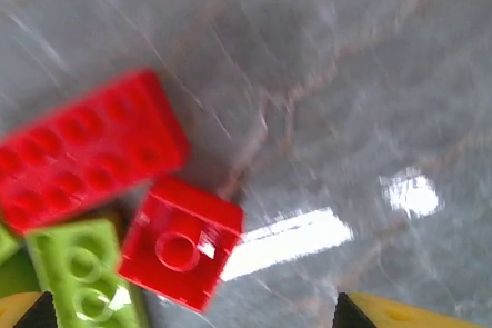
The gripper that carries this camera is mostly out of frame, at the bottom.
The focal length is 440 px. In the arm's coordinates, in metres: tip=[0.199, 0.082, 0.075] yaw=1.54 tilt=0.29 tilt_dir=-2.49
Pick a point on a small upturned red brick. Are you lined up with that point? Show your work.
Small upturned red brick: pixel (180, 244)
Going straight down, the gripper lands at: (218, 233)
Error right in the picture: about -0.013 m
Error up in the picture: about -0.006 m
Picture right, in the arm's axes = (cos(yaw), sin(yaw)) = (cos(1.54), sin(1.54)) = (0.031, 1.000)
Picture up, in the arm's axes = (-sin(yaw), cos(yaw)) = (-1.000, 0.031)
Move = error right * picture right + error up * picture up = -0.013 * (0.031, 1.000) + (-0.006) * (-1.000, 0.031) = (0.006, -0.013) m
Target = tip + move = (0.199, 0.082) + (0.006, -0.013) = (0.205, 0.069) m
Distance to move = sqrt(0.006^2 + (-0.013)^2) = 0.014 m
Lined up (within 0.02 m)? 0.014 < 0.02, so yes
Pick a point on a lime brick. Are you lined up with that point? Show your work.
Lime brick: pixel (91, 300)
Going straight down, the gripper lands at: (218, 233)
Error right in the picture: about -0.047 m
Error up in the picture: about -0.034 m
Picture right, in the arm's axes = (cos(yaw), sin(yaw)) = (cos(1.54), sin(1.54)) = (0.031, 1.000)
Picture up, in the arm's axes = (-sin(yaw), cos(yaw)) = (-1.000, 0.031)
Move = error right * picture right + error up * picture up = -0.047 * (0.031, 1.000) + (-0.034) * (-1.000, 0.031) = (0.033, -0.048) m
Target = tip + move = (0.199, 0.082) + (0.033, -0.048) = (0.232, 0.034) m
Distance to move = sqrt(0.033^2 + (-0.048)^2) = 0.058 m
Lined up (within 0.02 m)? 0.058 >= 0.02, so no
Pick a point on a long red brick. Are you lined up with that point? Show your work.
Long red brick: pixel (80, 152)
Going straight down, the gripper lands at: (218, 233)
Error right in the picture: about -0.044 m
Error up in the picture: about 0.023 m
Picture right, in the arm's axes = (cos(yaw), sin(yaw)) = (cos(1.54), sin(1.54)) = (0.031, 1.000)
Picture up, in the arm's axes = (-sin(yaw), cos(yaw)) = (-1.000, 0.031)
Move = error right * picture right + error up * picture up = -0.044 * (0.031, 1.000) + 0.023 * (-1.000, 0.031) = (-0.024, -0.043) m
Target = tip + move = (0.199, 0.082) + (-0.024, -0.043) = (0.175, 0.039) m
Distance to move = sqrt((-0.024)^2 + (-0.043)^2) = 0.049 m
Lined up (within 0.02 m)? 0.049 >= 0.02, so no
